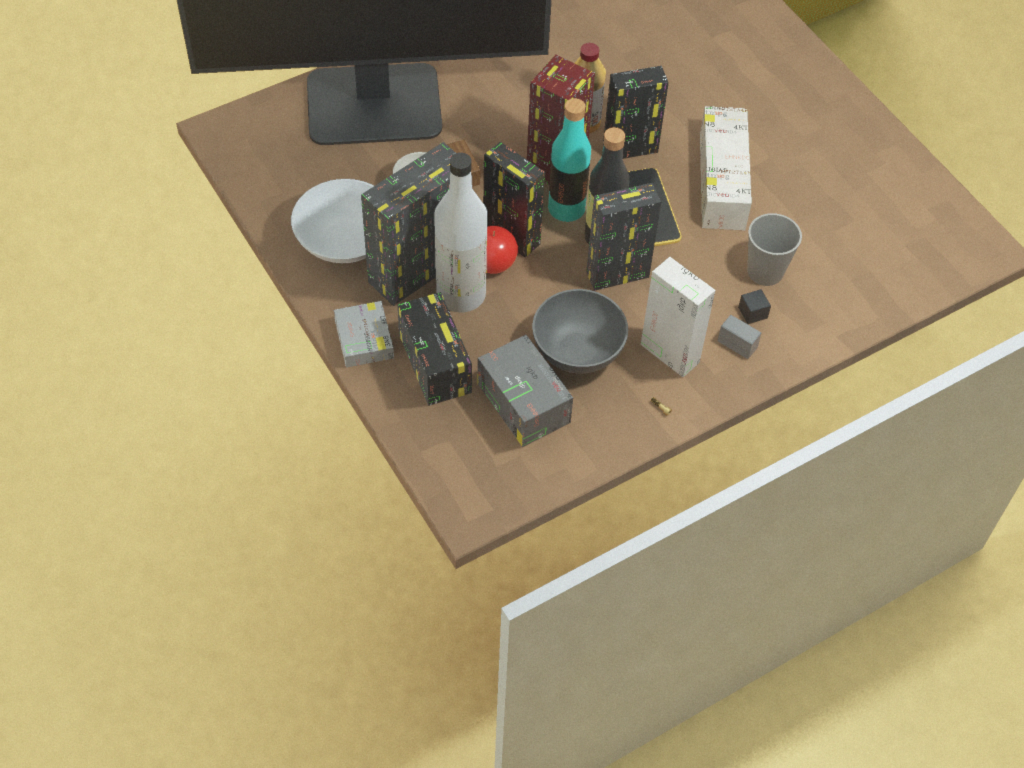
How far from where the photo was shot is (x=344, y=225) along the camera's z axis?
8.120ft

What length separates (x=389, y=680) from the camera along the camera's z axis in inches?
111.09

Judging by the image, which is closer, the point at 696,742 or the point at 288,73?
the point at 696,742

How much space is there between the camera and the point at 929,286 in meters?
2.441

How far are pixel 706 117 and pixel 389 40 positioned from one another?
1.722 ft

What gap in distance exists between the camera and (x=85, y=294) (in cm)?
328.5

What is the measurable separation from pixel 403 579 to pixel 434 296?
0.803 metres

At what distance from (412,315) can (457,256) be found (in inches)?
4.27

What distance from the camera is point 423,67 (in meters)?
2.664

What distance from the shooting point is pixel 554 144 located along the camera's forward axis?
239.0cm

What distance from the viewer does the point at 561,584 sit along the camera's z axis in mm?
2020

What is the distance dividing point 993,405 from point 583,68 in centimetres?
80.8

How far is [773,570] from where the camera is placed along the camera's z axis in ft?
7.919

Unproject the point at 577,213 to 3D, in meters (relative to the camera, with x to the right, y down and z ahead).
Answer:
(0.104, -0.270, 2.486)

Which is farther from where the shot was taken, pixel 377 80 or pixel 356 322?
pixel 377 80

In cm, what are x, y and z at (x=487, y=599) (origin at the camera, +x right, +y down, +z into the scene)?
(-4.6, 40.1, 291.6)
